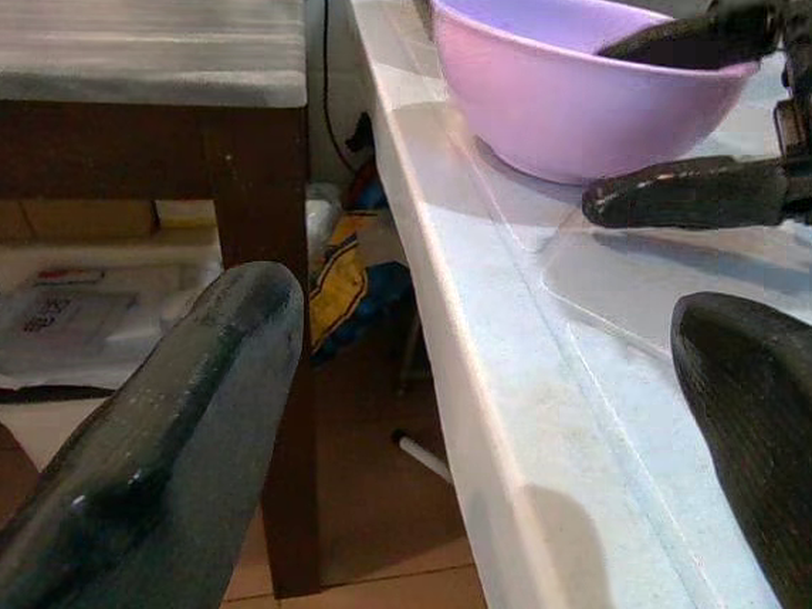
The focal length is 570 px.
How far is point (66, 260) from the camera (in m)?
0.869
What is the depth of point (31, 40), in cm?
33.8
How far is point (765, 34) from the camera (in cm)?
22.9
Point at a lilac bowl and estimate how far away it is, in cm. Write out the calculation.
Position in the image: (569, 115)
Edges: (440, 63), (722, 119)
Apparent span = √((722 - 440)² + (119 - 63)²) = 288 px
True span ≈ 11.6 cm
Depth = focal length × true span / apparent span = 570 × 11.6 / 288 = 23.0 cm
